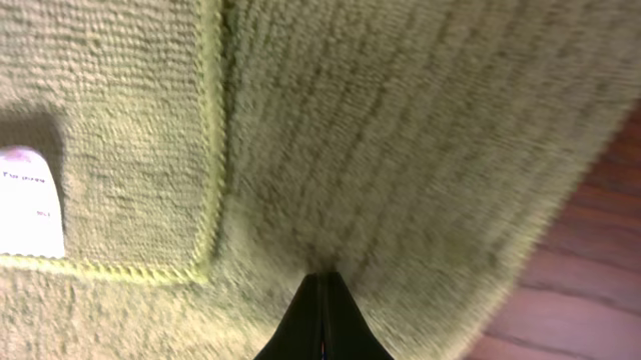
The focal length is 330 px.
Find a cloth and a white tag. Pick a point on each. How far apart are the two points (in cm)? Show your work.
Cloth: pixel (422, 114), depth: about 8.1 cm
White tag: pixel (30, 205), depth: about 8.1 cm
Difference across the image: about 10.0 cm
Depth difference = 8.1 - 8.1 = 0.0 cm
Total distance = sqrt(difference across the image^2 + depth difference^2) = sqrt(10.0^2 + 0.0^2) = 10.0 cm
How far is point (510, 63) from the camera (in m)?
0.078
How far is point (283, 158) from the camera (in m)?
0.082
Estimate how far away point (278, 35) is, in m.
0.072
